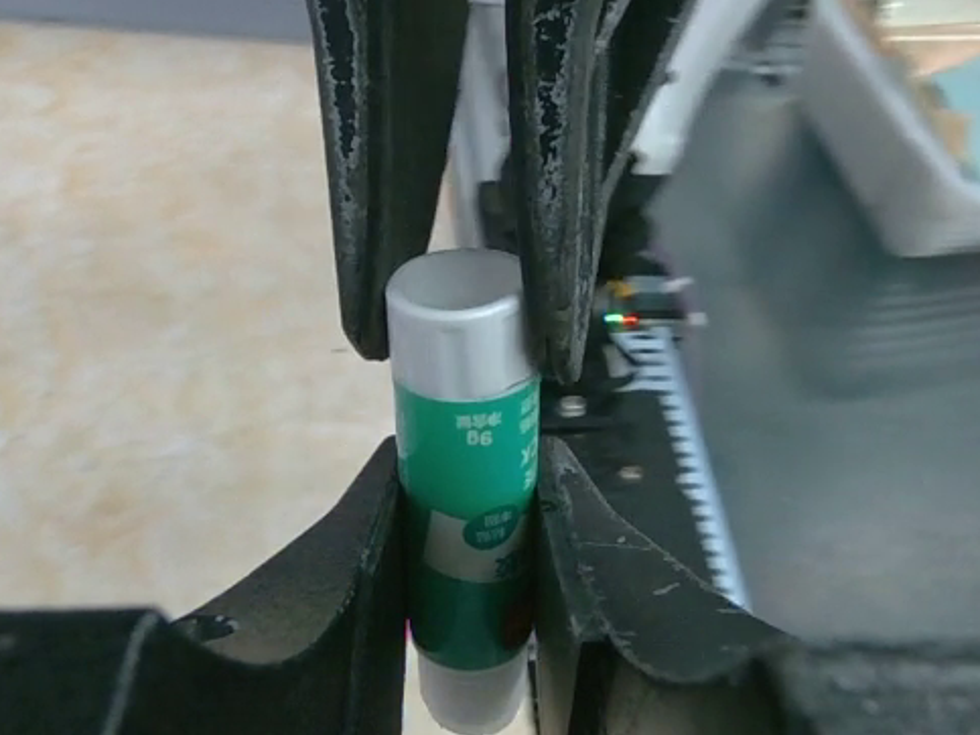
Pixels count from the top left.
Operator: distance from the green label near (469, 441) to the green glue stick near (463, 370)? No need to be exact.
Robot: It's about 1 cm.
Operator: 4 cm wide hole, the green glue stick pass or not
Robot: Yes
